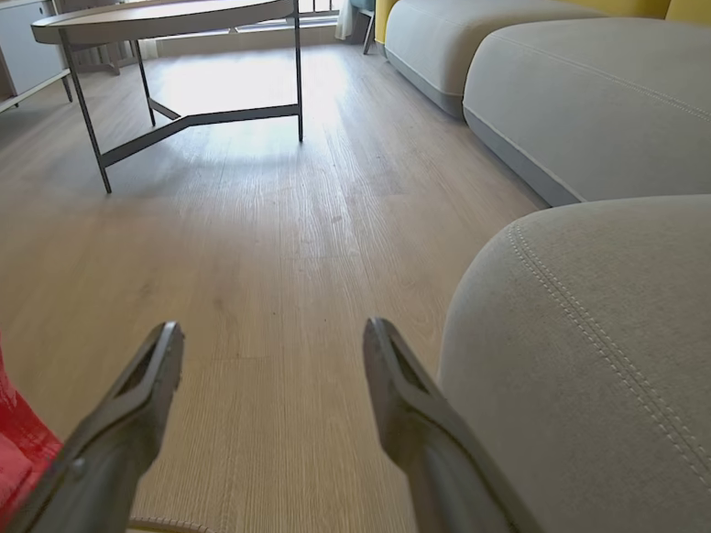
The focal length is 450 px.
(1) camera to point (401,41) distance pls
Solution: 2.10 meters
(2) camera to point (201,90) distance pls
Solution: 2.19 meters
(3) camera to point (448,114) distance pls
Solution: 1.70 meters
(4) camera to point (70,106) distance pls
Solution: 2.06 meters
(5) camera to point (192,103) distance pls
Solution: 2.00 meters
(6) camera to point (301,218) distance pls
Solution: 1.13 meters
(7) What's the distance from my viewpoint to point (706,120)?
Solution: 0.70 meters
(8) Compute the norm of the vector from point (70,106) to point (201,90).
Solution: 0.68 meters
